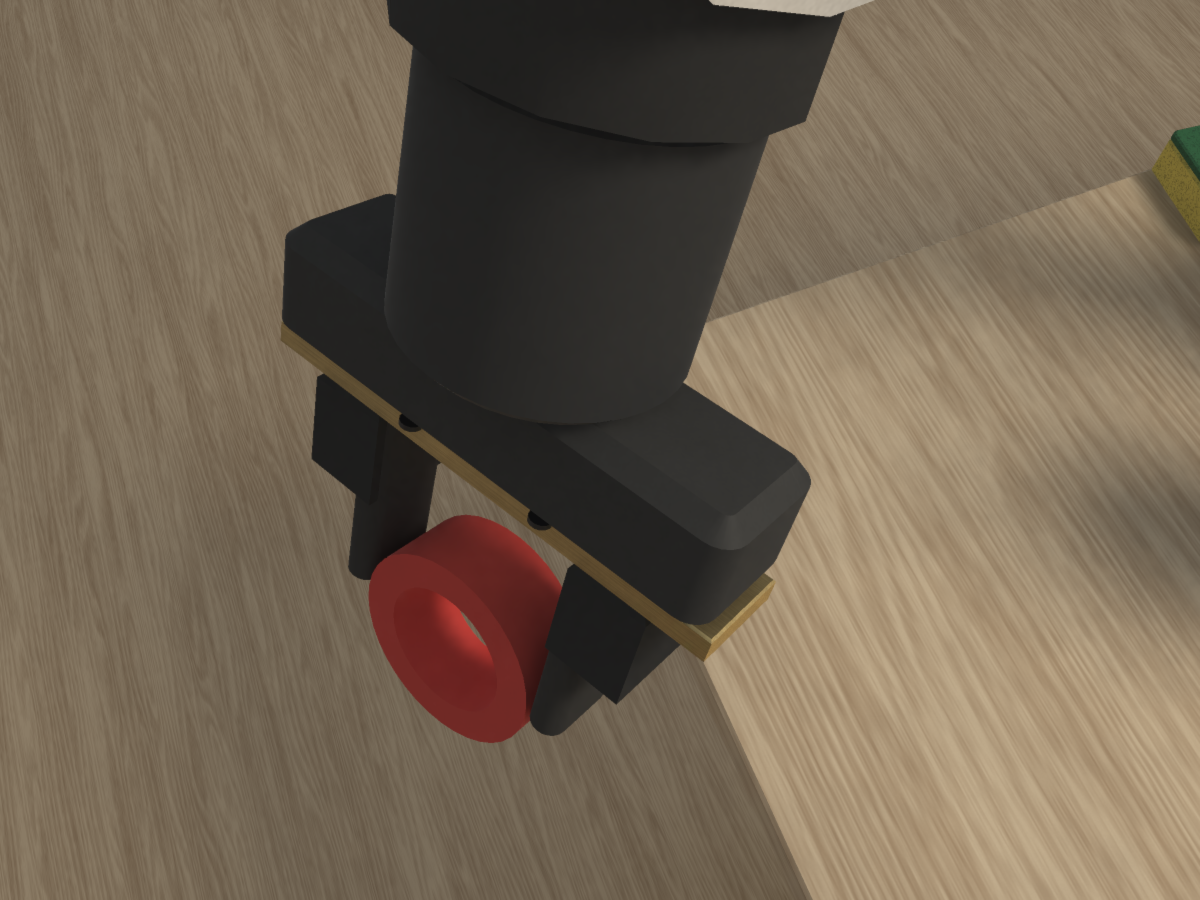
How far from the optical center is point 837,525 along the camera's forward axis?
0.572 metres

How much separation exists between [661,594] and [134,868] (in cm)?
127.5

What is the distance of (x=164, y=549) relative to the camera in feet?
4.731

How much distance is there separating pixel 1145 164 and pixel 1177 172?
47.89 inches

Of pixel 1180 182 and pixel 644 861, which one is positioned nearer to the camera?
pixel 1180 182

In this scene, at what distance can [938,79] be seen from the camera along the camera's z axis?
1.820 metres

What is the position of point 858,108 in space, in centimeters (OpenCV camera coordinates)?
(41.4, -54.7, 179.2)

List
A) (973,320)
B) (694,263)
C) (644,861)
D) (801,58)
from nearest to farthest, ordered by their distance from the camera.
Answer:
(801,58) < (694,263) < (973,320) < (644,861)

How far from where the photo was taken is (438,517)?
57.42 inches

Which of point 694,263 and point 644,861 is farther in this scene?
point 644,861

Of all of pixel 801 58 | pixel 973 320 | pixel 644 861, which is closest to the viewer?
pixel 801 58

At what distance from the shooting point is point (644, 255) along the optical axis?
162mm

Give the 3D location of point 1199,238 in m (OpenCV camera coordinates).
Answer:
(0.349, -0.123, 0.652)

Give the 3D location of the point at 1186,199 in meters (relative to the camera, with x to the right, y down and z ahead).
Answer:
(0.343, -0.147, 0.655)

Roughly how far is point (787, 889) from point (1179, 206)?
0.864 m

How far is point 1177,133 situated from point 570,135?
62.4 centimetres

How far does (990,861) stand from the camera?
0.494 meters

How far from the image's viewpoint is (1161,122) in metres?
1.770

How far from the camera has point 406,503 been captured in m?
0.251

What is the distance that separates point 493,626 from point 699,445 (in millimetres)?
70

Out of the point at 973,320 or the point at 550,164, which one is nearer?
the point at 550,164

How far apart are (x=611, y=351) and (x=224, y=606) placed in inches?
52.57

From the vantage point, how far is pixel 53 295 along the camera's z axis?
1.636 m
